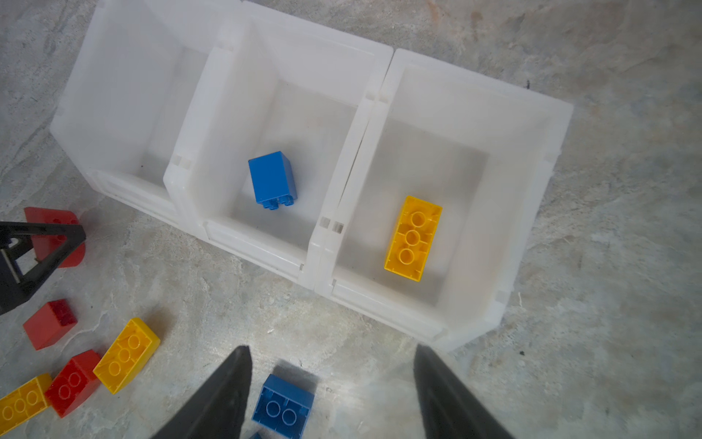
Prompt: Horizontally in the photo, is the path from the blue lego near (271, 171) to the yellow lego near (418, 220) to the right or to the left?
Response: Right.

Prompt: Is the gripper's fingertip position past the yellow lego near (418, 220) after moving 7 cm forward? Yes or no?
Response: No.

Prompt: Approaching the blue lego near (271, 171): gripper up or down in frame?
Response: Up.

